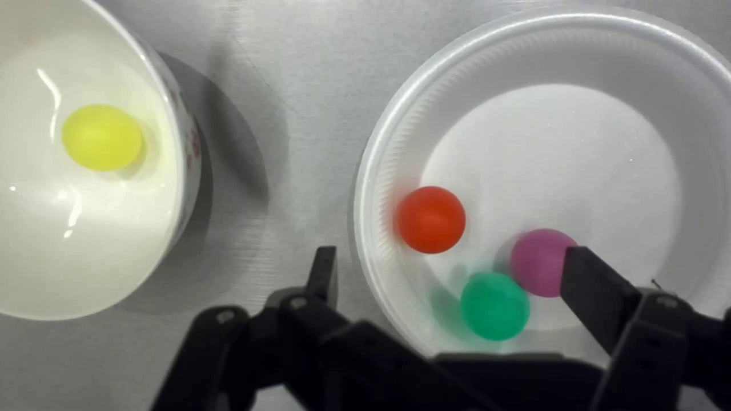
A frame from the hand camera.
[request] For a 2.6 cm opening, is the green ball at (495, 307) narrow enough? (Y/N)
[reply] N.
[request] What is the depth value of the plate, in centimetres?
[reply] Roughly 24.9 cm.
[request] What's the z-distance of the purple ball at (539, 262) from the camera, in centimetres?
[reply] Roughly 22.9 cm.
